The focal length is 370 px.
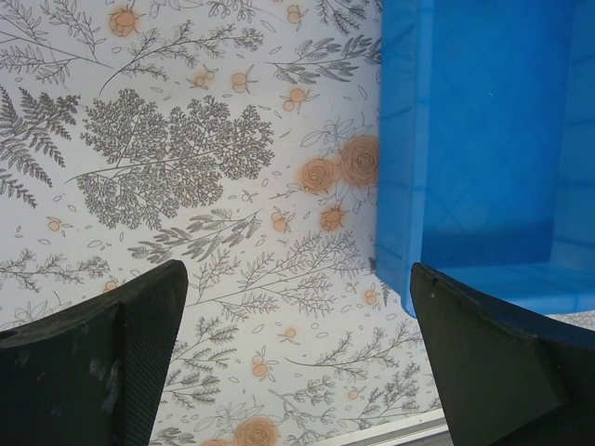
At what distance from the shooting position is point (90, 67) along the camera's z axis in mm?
268

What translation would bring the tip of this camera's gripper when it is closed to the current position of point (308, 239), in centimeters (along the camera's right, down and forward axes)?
(1.1, -0.5, 16.6)

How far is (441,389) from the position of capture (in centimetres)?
12.2

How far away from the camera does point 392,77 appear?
0.899ft

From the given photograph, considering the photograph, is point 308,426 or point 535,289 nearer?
point 535,289

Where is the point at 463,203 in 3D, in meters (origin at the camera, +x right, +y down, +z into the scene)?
(0.154, -0.018, 0.329)

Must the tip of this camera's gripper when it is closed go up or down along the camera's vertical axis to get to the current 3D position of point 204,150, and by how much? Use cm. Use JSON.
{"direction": "up", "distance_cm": 7.7}

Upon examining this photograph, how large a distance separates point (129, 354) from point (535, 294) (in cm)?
28.6

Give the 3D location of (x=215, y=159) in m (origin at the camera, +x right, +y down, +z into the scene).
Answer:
(-0.063, -0.052, 0.293)

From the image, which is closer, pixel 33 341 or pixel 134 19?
pixel 33 341

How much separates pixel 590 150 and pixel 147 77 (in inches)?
14.77

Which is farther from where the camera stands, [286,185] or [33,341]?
[286,185]

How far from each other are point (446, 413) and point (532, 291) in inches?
8.24

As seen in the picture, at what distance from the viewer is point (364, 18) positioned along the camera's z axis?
0.296m

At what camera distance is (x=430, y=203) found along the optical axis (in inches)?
12.73

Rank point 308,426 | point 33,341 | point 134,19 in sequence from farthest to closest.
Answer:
point 308,426
point 134,19
point 33,341

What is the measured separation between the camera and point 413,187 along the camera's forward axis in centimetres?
23.8

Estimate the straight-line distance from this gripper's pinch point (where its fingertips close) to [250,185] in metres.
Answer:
0.163

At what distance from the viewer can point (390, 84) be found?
28.0 centimetres

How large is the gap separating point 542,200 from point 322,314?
9.28 inches

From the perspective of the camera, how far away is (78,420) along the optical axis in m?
0.073

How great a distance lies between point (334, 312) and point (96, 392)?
0.266 meters

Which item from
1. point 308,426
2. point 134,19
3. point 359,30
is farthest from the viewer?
point 308,426

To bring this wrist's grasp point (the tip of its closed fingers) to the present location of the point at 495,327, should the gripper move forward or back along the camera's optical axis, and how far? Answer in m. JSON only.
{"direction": "back", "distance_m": 0.059}

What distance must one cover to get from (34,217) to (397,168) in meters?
0.277

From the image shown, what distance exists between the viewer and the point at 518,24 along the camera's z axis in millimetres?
314

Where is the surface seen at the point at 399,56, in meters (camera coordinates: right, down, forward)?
(0.075, -0.120, 0.258)
